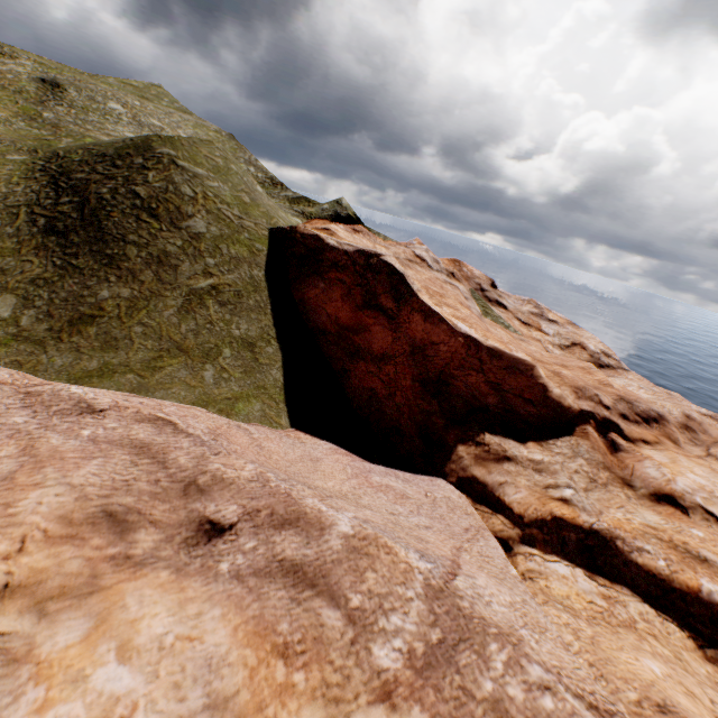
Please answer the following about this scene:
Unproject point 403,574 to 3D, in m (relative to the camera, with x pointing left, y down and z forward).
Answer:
(-1.35, 6.59, 10.96)

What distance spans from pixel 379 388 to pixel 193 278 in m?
13.2

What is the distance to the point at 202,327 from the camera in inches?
806

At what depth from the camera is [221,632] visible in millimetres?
9273

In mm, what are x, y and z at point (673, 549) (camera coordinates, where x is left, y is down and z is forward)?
(-15134, 9145, 17266)

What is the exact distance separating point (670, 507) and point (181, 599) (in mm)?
25847

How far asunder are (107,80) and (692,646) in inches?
4041

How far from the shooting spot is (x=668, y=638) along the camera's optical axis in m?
14.8

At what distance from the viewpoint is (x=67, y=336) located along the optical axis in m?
17.2

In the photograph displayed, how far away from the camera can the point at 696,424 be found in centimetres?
2822

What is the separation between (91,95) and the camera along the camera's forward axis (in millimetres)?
44781

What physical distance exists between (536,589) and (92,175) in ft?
112

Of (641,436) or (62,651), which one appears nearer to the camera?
(62,651)

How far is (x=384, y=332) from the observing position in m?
23.4

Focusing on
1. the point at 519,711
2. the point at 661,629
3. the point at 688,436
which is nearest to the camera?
the point at 519,711

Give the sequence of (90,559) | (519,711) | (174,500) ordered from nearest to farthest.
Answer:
(519,711) → (90,559) → (174,500)

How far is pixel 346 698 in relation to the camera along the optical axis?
8469 millimetres

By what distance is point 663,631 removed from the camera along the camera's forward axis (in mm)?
15094

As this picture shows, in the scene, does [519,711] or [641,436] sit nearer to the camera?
[519,711]

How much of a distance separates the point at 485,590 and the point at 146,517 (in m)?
11.0

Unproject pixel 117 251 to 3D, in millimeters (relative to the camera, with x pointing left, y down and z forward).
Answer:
(13574, -6015, 20156)

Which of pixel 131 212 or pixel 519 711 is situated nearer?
pixel 519 711

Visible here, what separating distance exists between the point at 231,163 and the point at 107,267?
47.3 ft
